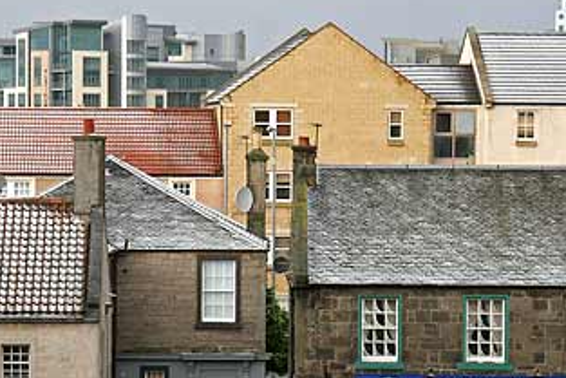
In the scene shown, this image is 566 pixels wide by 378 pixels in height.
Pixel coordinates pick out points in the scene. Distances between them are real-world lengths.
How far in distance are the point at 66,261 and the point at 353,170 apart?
280 inches

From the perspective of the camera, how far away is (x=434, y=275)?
52339 mm

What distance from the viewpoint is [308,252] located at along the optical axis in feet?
173

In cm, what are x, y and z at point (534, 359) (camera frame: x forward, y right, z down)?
(5178, 555, 376)

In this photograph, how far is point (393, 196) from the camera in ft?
180

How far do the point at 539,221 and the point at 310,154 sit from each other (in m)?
5.52

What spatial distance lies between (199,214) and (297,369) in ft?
44.2

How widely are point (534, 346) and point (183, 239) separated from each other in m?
14.5

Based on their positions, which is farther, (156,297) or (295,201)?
(156,297)

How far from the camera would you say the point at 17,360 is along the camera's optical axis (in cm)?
5365

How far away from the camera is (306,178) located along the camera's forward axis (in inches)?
2137

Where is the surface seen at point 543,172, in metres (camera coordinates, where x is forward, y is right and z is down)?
(55.44, 6.15, -0.38)

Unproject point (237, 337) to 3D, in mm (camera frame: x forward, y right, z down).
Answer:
(63195, -1222, 4010)

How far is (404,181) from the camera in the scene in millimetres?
55258

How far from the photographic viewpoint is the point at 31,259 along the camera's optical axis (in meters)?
55.0

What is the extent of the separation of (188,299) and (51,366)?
10.1 metres

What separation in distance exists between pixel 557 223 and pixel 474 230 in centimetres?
196

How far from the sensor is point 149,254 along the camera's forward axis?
63.3 metres

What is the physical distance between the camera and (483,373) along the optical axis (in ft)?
170

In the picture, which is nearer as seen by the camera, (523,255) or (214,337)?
(523,255)
